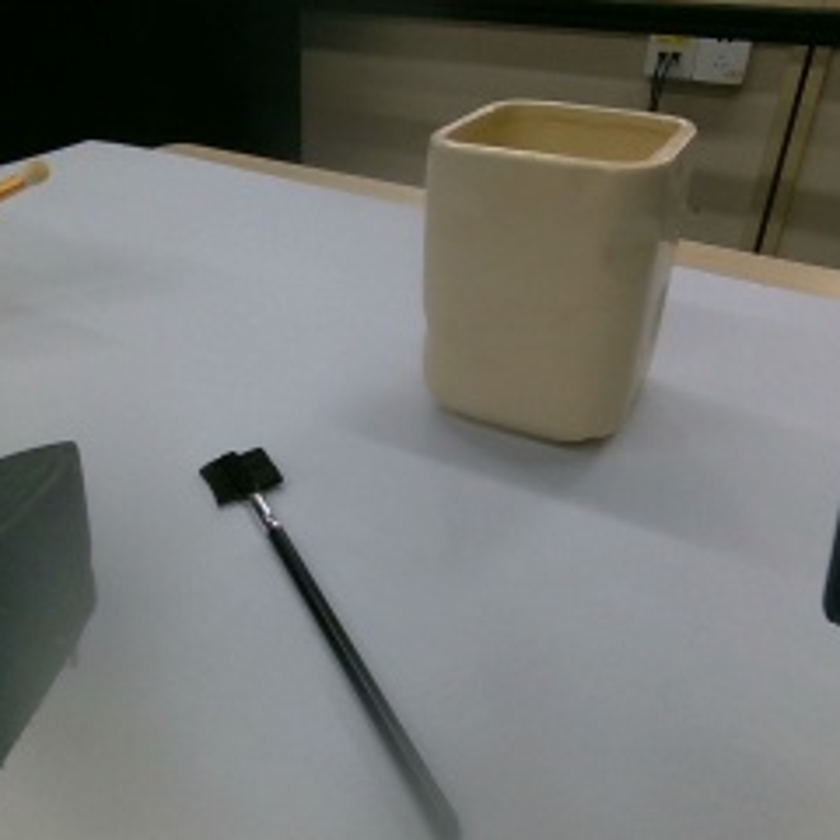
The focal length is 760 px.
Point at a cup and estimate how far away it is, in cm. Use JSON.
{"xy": [554, 183], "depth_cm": 23.9}
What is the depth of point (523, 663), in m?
0.211
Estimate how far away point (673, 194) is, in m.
0.250
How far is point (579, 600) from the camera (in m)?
0.230
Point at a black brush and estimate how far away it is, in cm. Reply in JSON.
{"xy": [243, 474], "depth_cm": 27.7}
